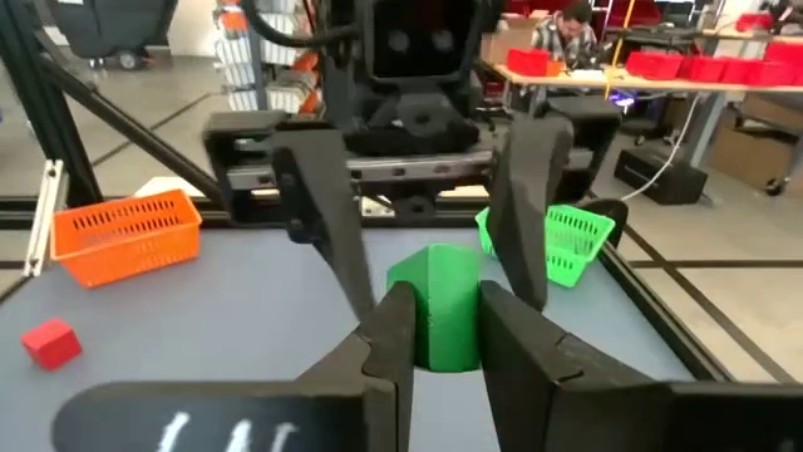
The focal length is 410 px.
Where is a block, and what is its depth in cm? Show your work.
Position in the image: (442, 269)
Opposite edges: (433, 245), (433, 371)
Size in the image = 371 - 245 = 126 px
Real size ≈ 3.1 cm
Depth = focal length · real size / size in the image = 410 · 3.1 / 126 = 10.1 cm
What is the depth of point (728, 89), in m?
2.114
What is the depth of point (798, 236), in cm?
222.2
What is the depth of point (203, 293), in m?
0.464
